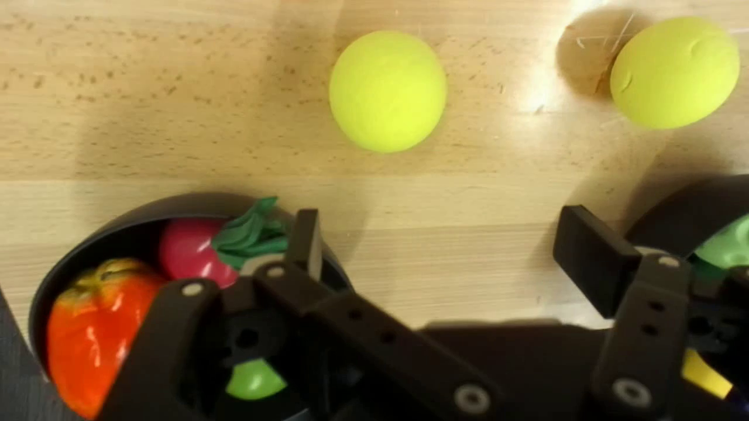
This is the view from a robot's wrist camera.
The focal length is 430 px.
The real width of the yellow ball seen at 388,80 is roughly 5.8 cm.
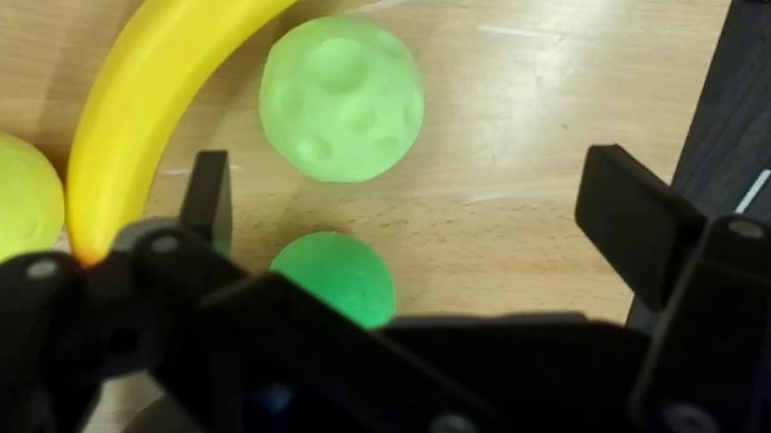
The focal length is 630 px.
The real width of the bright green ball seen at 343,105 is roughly 6.6 cm.
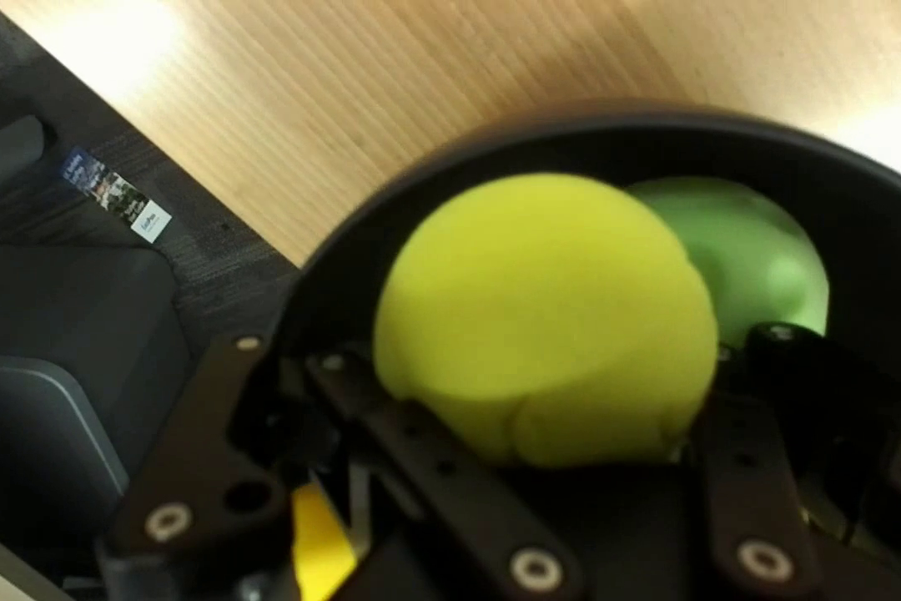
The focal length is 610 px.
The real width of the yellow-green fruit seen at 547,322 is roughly 6.0 cm.
